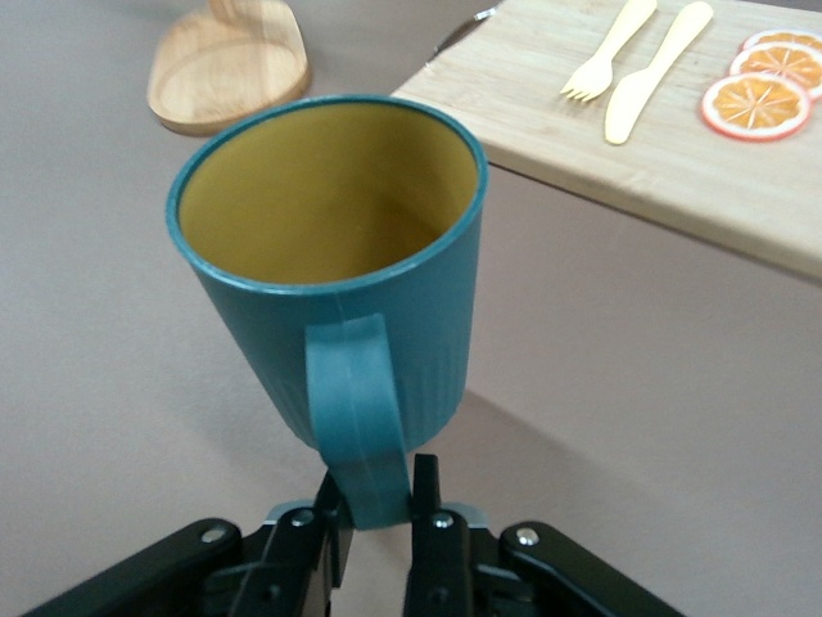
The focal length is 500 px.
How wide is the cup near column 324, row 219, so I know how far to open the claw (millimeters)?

About 69 mm, judging by the image.

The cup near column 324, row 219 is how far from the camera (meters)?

0.170 m, roughly.

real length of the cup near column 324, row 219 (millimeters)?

Around 107 mm, longest side.

